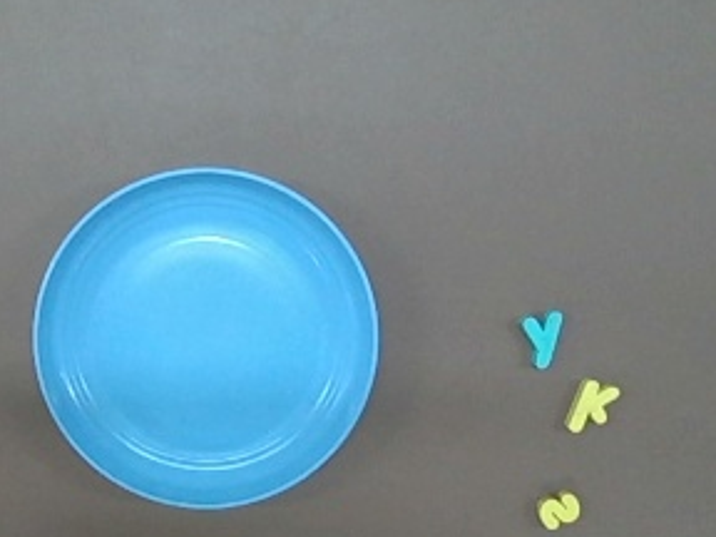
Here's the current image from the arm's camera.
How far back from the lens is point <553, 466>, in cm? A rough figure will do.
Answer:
61
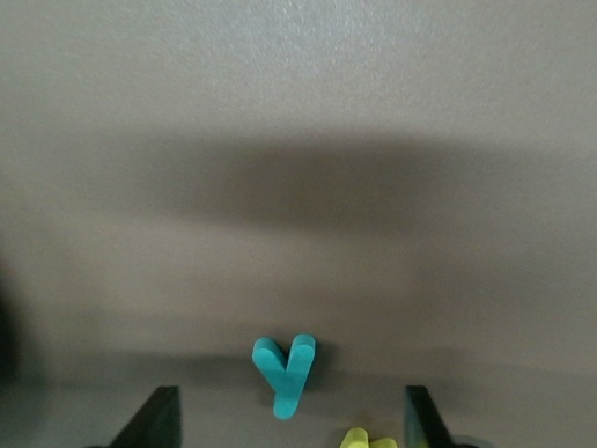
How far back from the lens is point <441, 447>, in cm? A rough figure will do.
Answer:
11
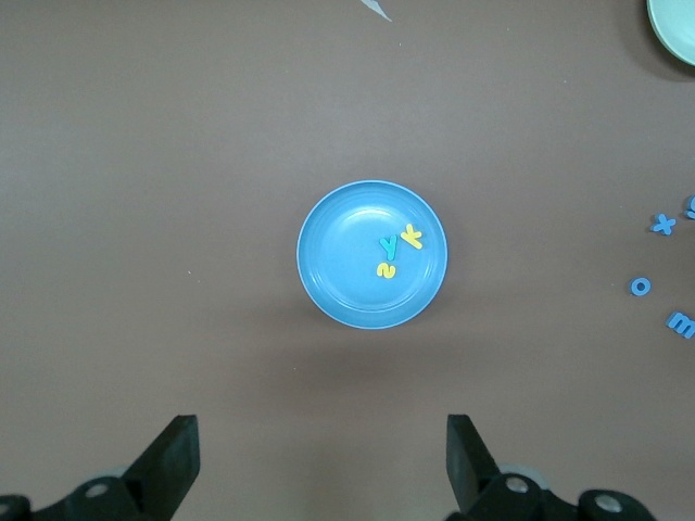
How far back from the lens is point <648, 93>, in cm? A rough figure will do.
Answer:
53
